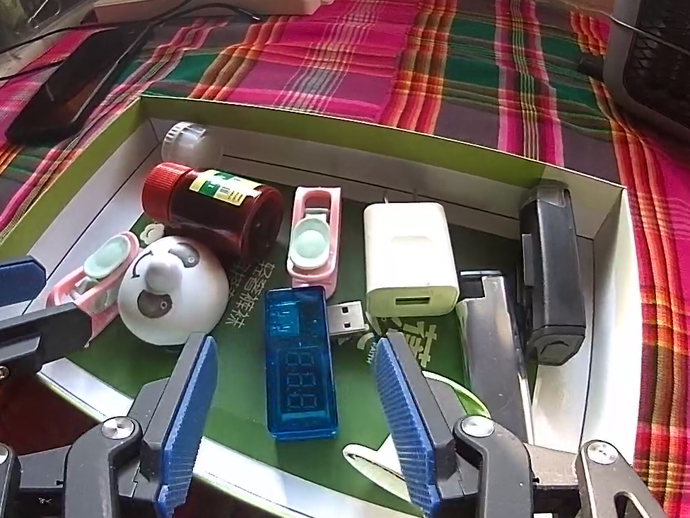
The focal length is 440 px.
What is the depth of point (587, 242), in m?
0.163
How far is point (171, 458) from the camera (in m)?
0.073
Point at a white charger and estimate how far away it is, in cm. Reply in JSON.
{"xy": [411, 265], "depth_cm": 14.6}
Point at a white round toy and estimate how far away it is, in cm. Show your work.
Position in the image: (175, 288)
Opposite edges: (127, 270), (221, 316)
Apparent size = √((221 − 127)² + (316 − 270)²) = 105 px
Actual size ≈ 4.0 cm
Depth = focal length × actual size / apparent size = 440 × 4.0 / 105 = 16.8 cm
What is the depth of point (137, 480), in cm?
6.8
